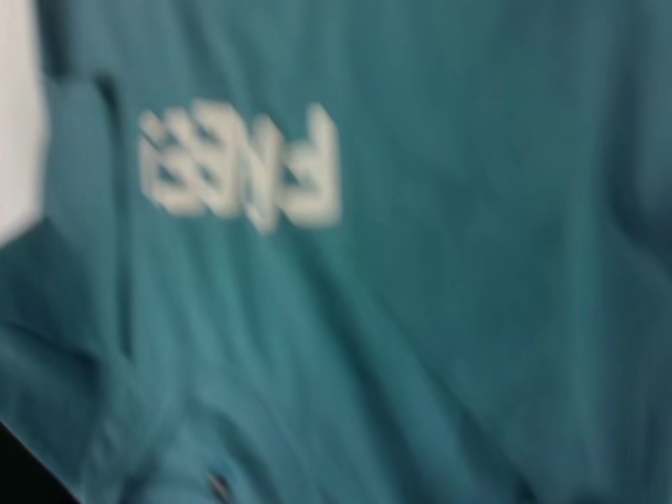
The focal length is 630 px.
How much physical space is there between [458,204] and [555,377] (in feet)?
0.247

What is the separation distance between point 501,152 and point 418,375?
0.097 metres

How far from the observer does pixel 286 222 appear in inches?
12.68

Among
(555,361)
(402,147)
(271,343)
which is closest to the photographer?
(555,361)

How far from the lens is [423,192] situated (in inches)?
10.43

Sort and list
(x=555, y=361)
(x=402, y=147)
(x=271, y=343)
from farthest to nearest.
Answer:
(x=271, y=343) → (x=402, y=147) → (x=555, y=361)

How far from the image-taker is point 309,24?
1.012 ft

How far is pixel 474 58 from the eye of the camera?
248 millimetres

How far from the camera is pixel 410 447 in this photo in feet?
0.880

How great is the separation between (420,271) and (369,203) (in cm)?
4.1

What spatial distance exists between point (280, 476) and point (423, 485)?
0.291 ft

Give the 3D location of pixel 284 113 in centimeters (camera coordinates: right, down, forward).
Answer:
(-2.9, -7.1, 32.2)

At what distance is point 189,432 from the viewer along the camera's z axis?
37.4cm

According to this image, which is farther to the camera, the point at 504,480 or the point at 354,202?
the point at 354,202

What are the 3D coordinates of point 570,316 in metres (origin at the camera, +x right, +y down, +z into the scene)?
(0.079, 0.021, 0.222)

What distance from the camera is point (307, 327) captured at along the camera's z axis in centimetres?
31.1

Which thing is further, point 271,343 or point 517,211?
point 271,343

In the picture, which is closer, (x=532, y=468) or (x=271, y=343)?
(x=532, y=468)

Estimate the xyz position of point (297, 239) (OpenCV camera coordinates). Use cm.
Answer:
(-2.2, -0.7, 31.6)

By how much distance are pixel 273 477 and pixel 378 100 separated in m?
0.193

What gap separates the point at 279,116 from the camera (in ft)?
1.066

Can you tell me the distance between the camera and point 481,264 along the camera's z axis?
24.6 cm

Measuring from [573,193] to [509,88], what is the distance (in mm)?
47
